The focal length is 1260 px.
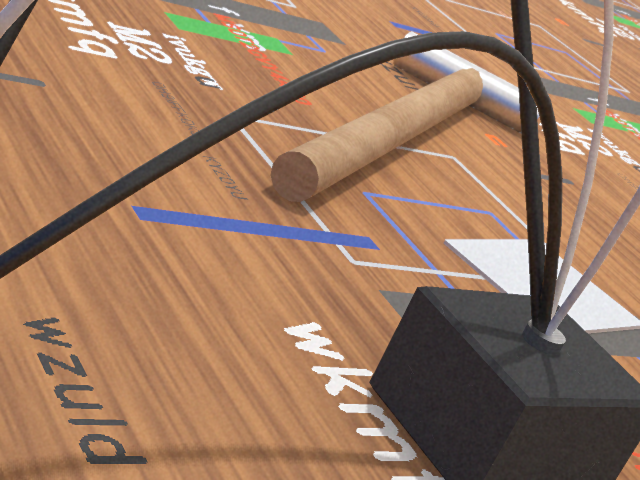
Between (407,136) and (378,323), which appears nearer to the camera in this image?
(378,323)

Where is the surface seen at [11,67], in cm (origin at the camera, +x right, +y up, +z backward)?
(-15.0, 8.4, -61.6)

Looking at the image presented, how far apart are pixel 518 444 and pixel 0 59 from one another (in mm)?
219

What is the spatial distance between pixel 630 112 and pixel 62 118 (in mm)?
626

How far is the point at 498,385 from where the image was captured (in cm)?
42.7

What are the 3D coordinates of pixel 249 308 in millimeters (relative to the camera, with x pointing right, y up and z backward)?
(-28, -27, -499)

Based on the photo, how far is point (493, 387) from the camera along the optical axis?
0.429 meters

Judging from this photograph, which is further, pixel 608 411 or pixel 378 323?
pixel 378 323

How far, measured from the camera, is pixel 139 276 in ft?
1.594

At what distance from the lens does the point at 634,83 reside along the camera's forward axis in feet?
3.914

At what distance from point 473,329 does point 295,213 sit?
0.172m

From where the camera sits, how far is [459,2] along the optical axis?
119.4cm

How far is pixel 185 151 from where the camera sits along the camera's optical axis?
0.297 m

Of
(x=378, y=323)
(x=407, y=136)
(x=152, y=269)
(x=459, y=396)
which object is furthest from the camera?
(x=407, y=136)

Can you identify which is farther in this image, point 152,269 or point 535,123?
point 152,269

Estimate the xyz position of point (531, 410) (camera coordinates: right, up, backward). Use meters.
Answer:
(0.070, -0.057, -0.419)

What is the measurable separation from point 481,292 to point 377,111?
0.249m

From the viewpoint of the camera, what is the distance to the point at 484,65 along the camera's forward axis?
3.326ft

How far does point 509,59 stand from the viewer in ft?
1.204

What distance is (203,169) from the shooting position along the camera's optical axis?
601 millimetres

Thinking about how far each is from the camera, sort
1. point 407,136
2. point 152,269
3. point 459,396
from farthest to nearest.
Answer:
point 407,136 > point 152,269 > point 459,396

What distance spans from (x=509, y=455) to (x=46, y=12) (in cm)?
40.5

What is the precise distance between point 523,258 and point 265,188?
0.147 m
